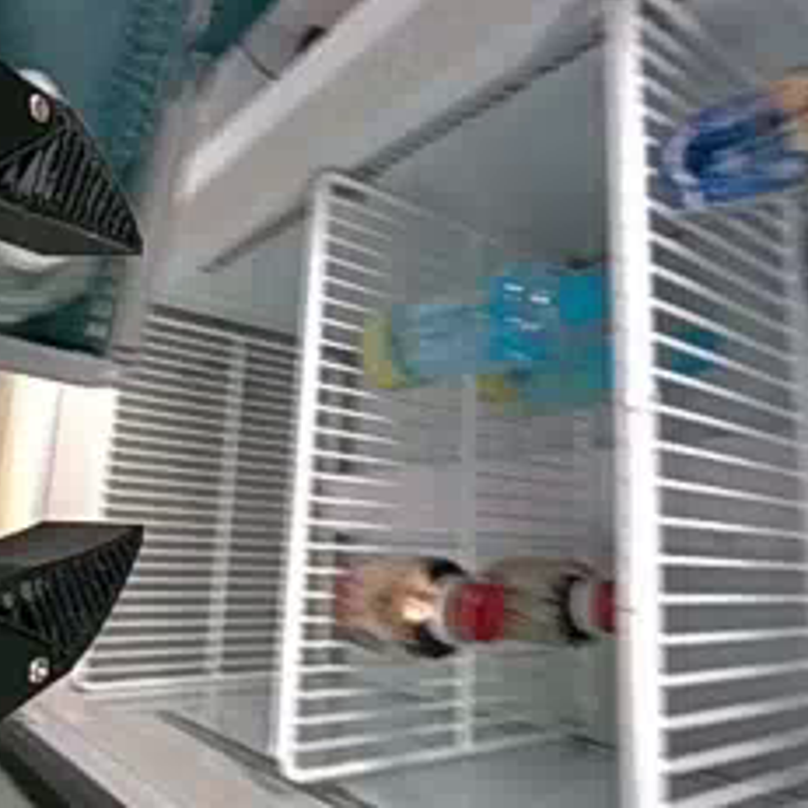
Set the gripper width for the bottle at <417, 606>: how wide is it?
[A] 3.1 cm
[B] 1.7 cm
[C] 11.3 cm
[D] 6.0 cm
D
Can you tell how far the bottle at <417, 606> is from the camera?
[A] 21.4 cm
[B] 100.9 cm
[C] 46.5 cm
C
